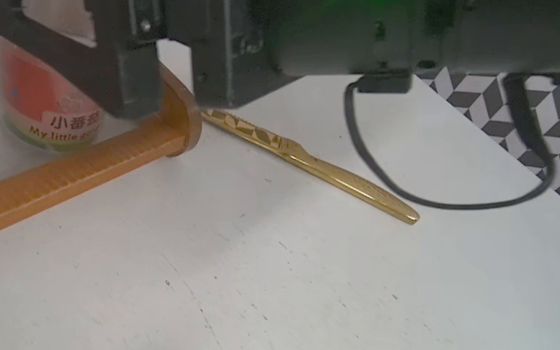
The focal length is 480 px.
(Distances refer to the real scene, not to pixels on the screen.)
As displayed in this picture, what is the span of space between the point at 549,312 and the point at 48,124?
37.6 centimetres

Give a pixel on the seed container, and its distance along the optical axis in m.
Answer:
[50,102], 0.233 m

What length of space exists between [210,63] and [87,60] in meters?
0.041

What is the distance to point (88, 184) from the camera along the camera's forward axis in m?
0.240

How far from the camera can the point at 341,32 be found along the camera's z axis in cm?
16.3

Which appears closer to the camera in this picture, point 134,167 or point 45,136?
point 45,136

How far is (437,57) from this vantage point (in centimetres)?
16.3

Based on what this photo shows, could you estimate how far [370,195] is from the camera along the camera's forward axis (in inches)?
14.96

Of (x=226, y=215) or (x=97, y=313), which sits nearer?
(x=97, y=313)

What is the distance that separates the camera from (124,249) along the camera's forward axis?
245 mm

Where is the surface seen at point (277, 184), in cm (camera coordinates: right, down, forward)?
(-0.3, 0.8, 34.4)

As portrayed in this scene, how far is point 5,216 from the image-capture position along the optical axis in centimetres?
20.0

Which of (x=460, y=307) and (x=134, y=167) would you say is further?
(x=460, y=307)

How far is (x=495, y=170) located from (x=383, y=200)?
184 mm

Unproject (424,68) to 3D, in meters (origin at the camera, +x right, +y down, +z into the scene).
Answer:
(0.042, -0.030, 0.167)

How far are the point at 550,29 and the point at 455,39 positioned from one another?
0.022 metres

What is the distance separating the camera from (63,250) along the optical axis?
226 mm

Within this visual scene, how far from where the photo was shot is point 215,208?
0.985 feet

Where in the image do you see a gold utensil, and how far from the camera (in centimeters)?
(311,163), 37.0 centimeters
